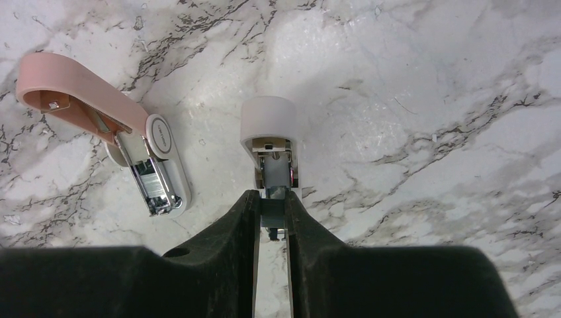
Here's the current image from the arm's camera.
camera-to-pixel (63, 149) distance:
0.182m
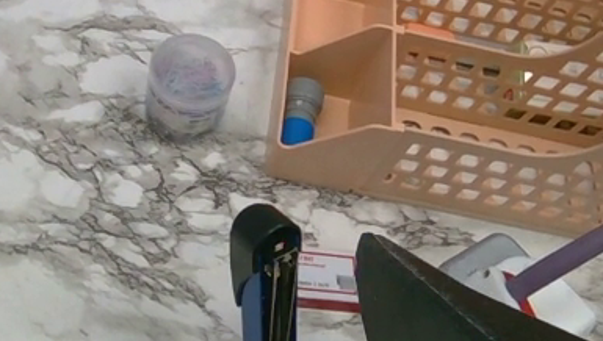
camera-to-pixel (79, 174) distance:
0.453m
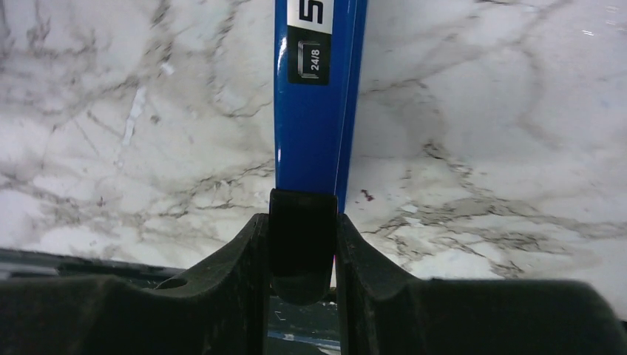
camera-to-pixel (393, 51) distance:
0.141m
